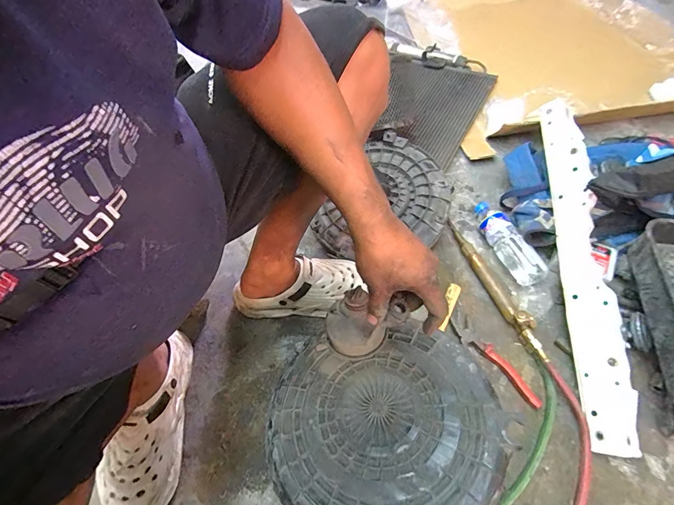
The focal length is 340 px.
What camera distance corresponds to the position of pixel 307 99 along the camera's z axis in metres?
0.34

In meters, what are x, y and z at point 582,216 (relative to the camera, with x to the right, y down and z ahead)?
(0.512, -0.075, 0.718)

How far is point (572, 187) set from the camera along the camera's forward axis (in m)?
0.73

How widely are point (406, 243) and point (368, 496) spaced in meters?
0.28

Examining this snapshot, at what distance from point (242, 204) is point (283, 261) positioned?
18.9cm

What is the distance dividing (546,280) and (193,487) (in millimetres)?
773

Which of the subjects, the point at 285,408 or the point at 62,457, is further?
the point at 285,408

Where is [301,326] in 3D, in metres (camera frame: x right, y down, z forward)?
(-0.073, 0.153, 0.704)

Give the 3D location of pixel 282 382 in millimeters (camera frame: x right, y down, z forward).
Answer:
(-78, 189, 497)

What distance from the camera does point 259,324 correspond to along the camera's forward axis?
2.351ft

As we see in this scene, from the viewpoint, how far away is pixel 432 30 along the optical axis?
4.245 feet

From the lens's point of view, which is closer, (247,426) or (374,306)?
(374,306)

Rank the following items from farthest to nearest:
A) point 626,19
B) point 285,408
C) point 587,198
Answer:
point 626,19, point 587,198, point 285,408

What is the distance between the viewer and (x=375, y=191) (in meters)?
0.36

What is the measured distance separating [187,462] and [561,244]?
0.82 m

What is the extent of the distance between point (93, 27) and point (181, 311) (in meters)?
0.25

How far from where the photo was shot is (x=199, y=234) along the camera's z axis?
340 millimetres

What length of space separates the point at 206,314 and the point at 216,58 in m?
0.56

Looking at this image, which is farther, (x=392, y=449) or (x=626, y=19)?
(x=626, y=19)

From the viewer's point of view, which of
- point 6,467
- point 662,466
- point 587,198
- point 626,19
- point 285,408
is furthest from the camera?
point 626,19

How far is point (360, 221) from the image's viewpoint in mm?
360

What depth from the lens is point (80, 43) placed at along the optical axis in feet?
0.56

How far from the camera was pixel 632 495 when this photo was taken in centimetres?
53.0
